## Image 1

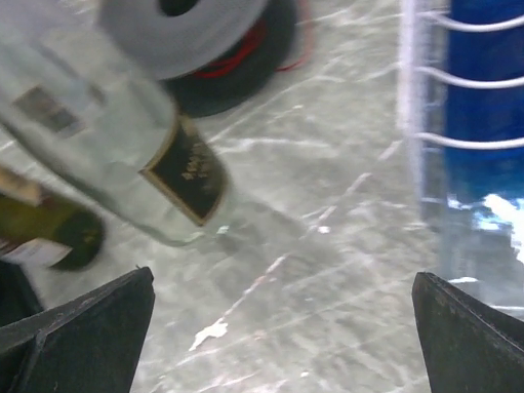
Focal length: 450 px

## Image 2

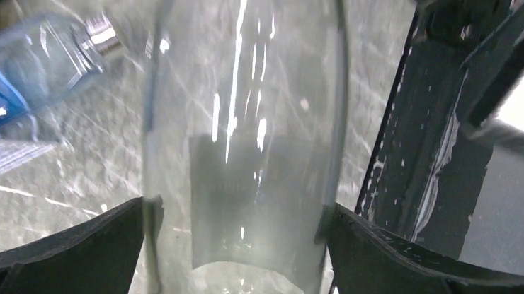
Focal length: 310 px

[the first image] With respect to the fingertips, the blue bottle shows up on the right side of the frame.
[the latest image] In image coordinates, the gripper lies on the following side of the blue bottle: right.
